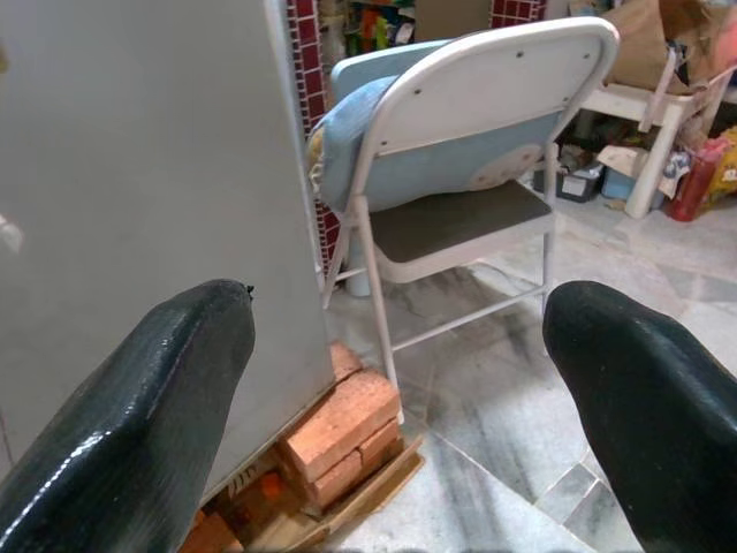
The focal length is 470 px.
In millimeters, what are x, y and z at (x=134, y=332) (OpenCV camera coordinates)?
(-37, 9, 72)

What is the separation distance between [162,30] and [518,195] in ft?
2.32

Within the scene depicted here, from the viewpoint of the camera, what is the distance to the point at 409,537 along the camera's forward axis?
805 mm

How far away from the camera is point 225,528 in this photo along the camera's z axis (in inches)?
30.40

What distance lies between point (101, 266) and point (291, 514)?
612 millimetres

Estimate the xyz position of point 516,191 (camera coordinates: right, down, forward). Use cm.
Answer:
(28.6, -16.7, 92.8)

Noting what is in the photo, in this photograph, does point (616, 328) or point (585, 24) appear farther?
point (585, 24)

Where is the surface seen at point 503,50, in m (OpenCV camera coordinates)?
(0.167, -0.286, 0.591)

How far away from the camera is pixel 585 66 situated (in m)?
0.71

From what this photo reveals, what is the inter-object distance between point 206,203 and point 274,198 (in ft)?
0.29

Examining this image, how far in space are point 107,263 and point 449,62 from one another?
438 mm

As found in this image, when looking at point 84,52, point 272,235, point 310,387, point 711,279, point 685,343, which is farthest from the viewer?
point 711,279

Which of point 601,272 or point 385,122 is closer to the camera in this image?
point 385,122

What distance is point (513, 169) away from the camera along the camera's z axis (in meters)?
0.92

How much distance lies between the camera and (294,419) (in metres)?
0.74

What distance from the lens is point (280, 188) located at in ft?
1.78

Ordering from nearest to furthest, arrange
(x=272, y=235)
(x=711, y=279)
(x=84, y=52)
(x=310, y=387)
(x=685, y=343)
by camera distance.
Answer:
(x=685, y=343) < (x=84, y=52) < (x=272, y=235) < (x=310, y=387) < (x=711, y=279)

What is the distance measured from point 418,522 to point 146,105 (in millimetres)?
768

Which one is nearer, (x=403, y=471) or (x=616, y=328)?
(x=616, y=328)

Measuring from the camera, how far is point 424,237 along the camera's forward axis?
2.708 feet

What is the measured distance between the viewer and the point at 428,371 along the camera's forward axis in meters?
1.08

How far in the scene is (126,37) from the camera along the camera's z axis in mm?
365

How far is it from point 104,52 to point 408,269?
535mm
